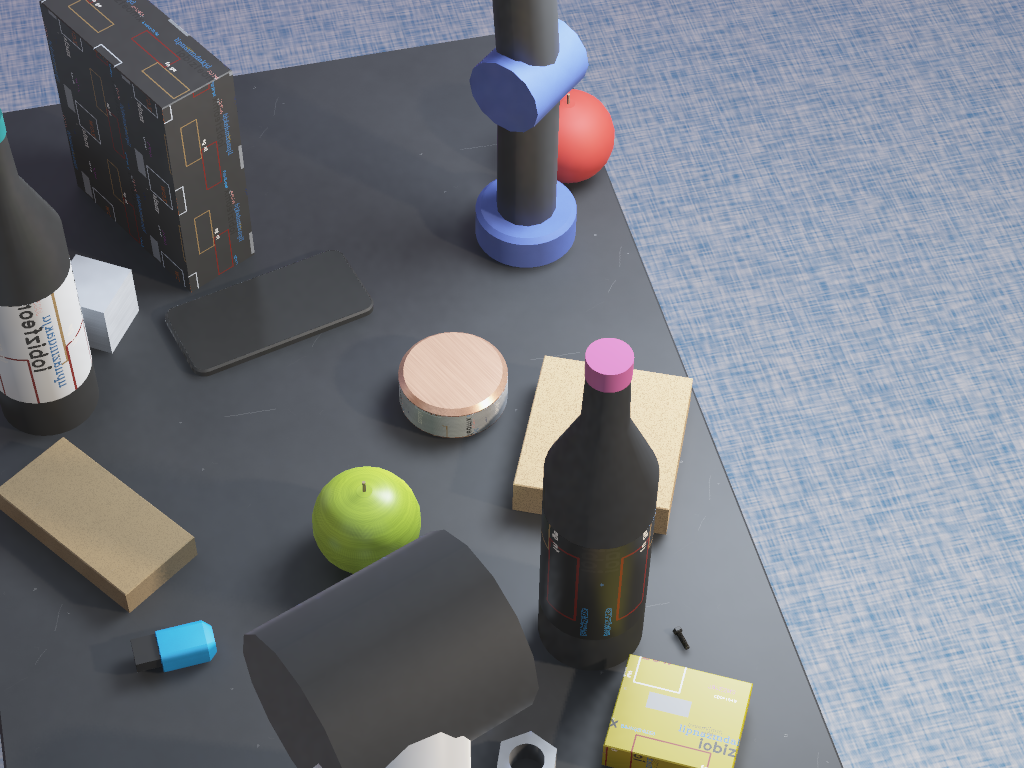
How far does the can near (453, 384) lie from the point of view of this shot (m)? Answer: About 1.62 m from the camera.
From this vantage point, how far off is the box near (675, 718) (m)? Answer: The camera is 1.44 m from the box near (675, 718).
Depth of the point at (530, 485) from the viewer (m)? Answer: Depth: 1.56 m.
I need the actual distance from the can near (453, 384) to the box near (675, 718), not the on-screen one. Give it in m. Answer: Looks like 0.33 m.
The bottle near (597, 521) — depth (m)? Answer: Roughly 1.35 m.
